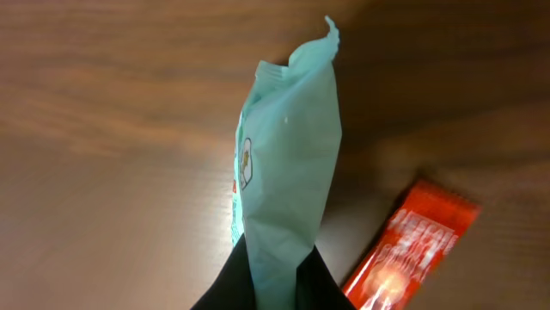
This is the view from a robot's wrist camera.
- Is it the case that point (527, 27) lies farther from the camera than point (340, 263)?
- No.
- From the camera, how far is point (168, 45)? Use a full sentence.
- The range from the camera to point (168, 45) is 152 mm.
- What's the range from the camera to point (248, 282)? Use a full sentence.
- The camera is separated from point (248, 282) by 65 mm.
